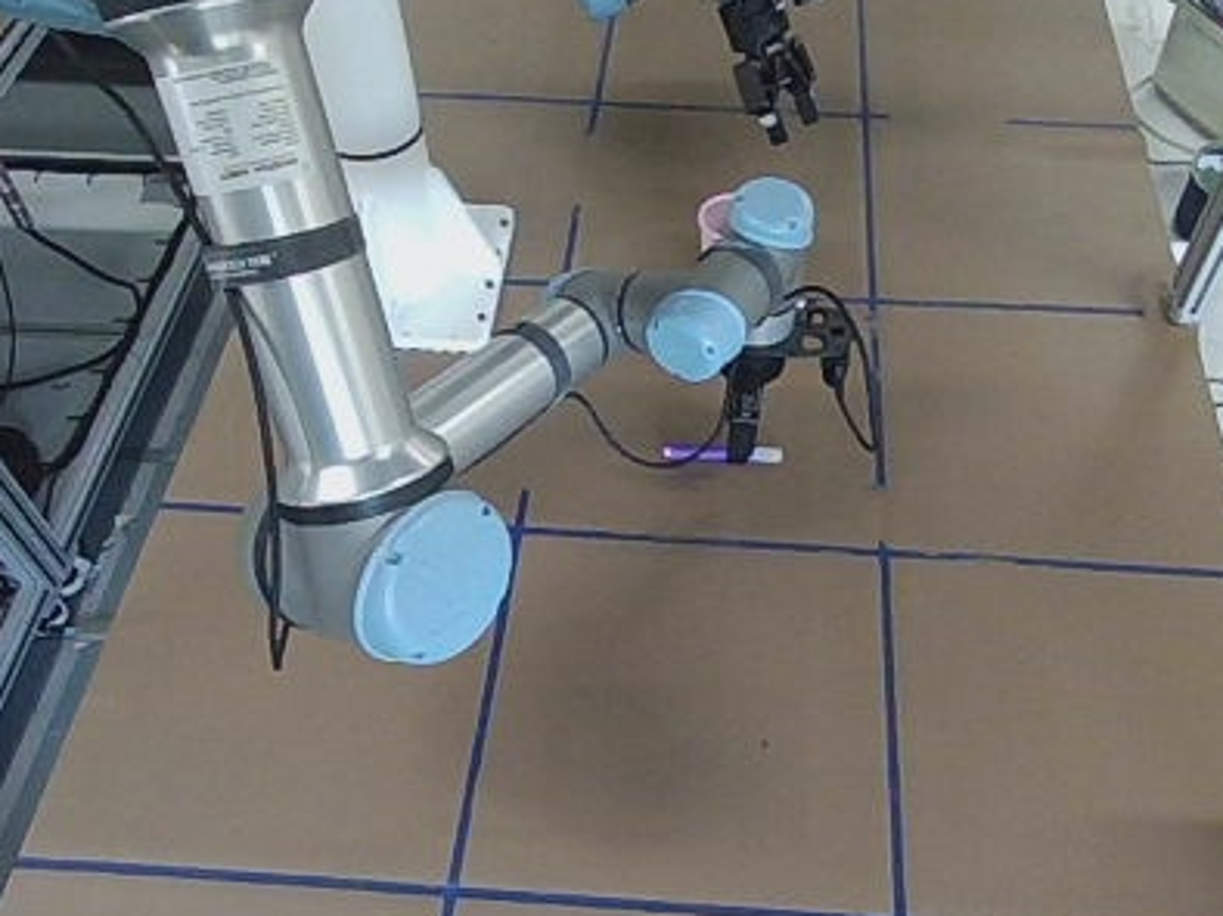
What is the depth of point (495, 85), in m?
1.738
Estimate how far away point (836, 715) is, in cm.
112.7
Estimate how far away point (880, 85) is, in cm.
176.0
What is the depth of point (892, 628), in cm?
118.2
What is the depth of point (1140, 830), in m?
1.060
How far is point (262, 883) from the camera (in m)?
1.031
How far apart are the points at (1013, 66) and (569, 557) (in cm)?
114.6
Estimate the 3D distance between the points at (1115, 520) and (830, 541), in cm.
32.0
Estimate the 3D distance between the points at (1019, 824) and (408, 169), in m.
0.965
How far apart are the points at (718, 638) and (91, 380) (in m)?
1.802
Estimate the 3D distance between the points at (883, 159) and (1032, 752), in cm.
93.7
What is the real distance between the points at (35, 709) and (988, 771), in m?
1.757
